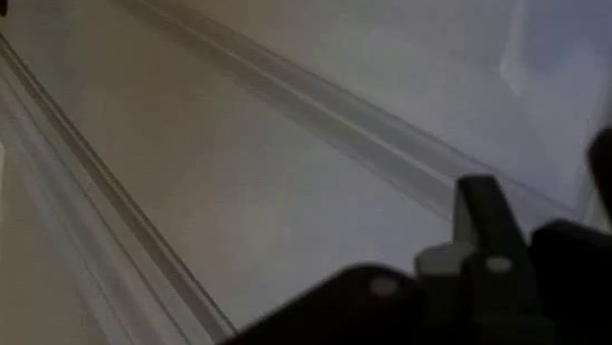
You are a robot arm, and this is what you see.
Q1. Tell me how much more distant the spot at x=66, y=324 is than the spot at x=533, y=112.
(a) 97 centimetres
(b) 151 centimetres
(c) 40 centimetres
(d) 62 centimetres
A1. (c)

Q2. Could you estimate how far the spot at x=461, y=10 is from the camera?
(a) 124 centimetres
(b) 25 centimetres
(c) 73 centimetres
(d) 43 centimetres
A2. (b)

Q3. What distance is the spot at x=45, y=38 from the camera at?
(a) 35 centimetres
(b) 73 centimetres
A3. (b)

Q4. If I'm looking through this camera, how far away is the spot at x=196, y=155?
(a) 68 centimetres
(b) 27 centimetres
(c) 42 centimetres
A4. (c)

